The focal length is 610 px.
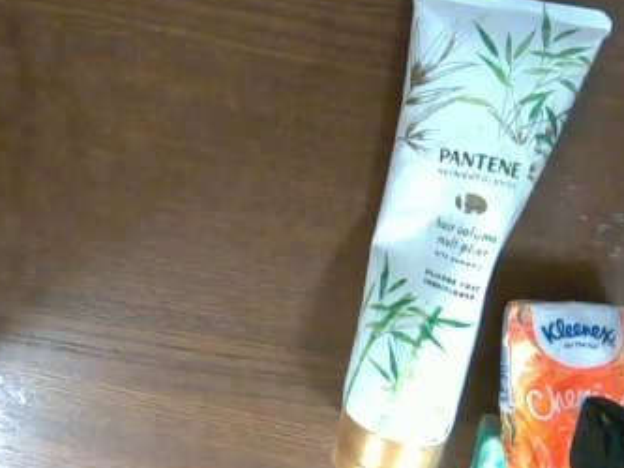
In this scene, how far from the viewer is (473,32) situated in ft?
0.78

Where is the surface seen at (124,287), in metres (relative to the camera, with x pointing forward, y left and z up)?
(0.299, 0.094, -0.027)

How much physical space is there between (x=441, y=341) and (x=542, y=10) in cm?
13.6

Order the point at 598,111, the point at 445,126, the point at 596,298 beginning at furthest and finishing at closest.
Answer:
the point at 596,298
the point at 598,111
the point at 445,126

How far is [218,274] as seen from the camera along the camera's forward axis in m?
0.29

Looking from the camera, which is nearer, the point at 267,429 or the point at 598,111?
the point at 598,111

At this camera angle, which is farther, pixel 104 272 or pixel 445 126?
pixel 104 272

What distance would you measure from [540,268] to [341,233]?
91 mm

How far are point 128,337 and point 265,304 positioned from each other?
7.4cm

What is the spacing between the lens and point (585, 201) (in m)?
0.27

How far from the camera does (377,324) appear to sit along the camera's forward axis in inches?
10.31

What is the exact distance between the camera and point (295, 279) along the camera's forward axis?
0.956 ft

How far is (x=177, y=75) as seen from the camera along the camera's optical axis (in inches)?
10.61

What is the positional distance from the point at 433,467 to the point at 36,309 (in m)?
0.21

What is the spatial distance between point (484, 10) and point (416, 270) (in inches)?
4.19

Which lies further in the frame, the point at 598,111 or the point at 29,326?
the point at 29,326

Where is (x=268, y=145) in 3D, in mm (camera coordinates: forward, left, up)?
(275, 20, 40)

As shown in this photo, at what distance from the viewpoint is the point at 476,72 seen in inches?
9.34

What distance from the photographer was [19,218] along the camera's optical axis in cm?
29.3

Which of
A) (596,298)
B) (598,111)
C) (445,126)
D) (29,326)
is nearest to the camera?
(445,126)

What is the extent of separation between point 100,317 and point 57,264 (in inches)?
1.34

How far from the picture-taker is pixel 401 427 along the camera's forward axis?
257 mm

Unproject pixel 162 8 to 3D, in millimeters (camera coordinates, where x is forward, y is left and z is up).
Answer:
(262, 66, 99)
